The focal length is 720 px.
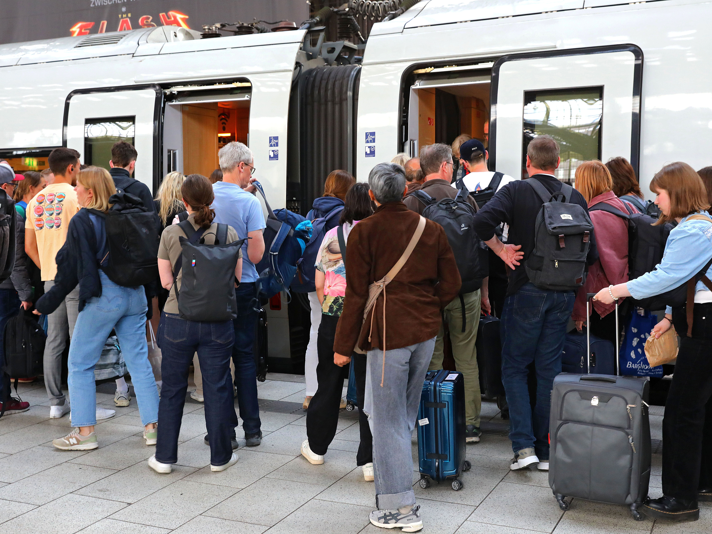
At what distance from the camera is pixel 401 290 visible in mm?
3428

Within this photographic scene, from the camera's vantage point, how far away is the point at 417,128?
633cm

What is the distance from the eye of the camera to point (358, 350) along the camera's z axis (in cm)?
348

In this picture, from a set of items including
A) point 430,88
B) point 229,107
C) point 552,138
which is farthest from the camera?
point 229,107

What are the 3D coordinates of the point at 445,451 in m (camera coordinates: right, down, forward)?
(0.49, 1.01, 3.95)

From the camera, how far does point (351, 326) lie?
345cm

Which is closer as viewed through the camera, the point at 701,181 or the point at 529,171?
the point at 701,181

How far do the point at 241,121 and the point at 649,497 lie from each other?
22.9 ft

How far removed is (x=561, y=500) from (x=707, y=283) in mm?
1306

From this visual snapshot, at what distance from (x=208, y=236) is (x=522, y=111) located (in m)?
2.67

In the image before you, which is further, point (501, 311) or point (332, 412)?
point (501, 311)

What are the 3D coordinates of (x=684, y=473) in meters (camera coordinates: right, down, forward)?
(1.59, 1.00, 3.45)

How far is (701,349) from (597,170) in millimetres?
1474

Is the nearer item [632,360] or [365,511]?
[365,511]

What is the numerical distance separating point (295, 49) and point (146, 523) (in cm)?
442

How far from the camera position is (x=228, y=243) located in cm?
430

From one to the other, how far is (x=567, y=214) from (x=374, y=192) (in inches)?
45.3

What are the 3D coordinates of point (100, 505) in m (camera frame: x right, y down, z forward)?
(-1.36, 1.27, 3.87)

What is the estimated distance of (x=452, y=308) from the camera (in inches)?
178

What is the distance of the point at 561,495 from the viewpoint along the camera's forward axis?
363cm

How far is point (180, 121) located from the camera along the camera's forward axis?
24.1ft

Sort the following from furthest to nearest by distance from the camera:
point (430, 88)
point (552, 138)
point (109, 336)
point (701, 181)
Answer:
point (430, 88) → point (109, 336) → point (552, 138) → point (701, 181)

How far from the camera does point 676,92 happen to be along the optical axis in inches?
198
